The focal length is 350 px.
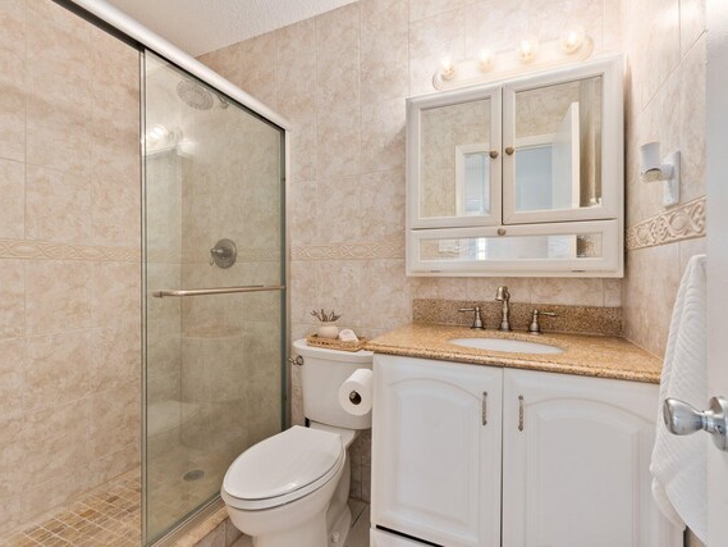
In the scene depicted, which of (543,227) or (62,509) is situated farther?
(62,509)

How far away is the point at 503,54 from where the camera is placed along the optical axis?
4.65 ft

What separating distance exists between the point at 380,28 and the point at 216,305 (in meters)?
1.53

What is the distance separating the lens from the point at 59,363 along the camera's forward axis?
1606 millimetres

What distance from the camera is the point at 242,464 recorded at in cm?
126

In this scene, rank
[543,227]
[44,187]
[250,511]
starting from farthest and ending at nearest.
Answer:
1. [44,187]
2. [543,227]
3. [250,511]

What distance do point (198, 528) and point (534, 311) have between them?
1581mm

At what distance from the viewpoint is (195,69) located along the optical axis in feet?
4.46

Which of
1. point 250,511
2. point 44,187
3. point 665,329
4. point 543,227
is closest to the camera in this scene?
point 665,329

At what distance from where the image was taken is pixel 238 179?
5.48 ft

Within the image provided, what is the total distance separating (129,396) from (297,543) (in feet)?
4.04

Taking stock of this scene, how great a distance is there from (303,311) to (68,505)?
134 centimetres

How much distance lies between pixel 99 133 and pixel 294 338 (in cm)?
142

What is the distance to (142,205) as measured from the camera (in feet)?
3.97

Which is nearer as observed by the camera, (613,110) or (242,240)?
(613,110)

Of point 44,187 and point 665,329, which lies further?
point 44,187

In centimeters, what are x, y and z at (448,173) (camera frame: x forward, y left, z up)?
(146, -36, 42)

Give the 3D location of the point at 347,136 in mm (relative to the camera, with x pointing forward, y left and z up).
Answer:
(1773, 82, 699)

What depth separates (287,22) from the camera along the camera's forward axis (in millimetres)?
1892

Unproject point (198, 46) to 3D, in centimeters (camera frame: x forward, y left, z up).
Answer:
(209, 98, 135)

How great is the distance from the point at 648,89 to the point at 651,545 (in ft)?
4.07

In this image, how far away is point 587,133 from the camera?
1258mm

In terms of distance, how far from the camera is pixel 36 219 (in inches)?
60.2
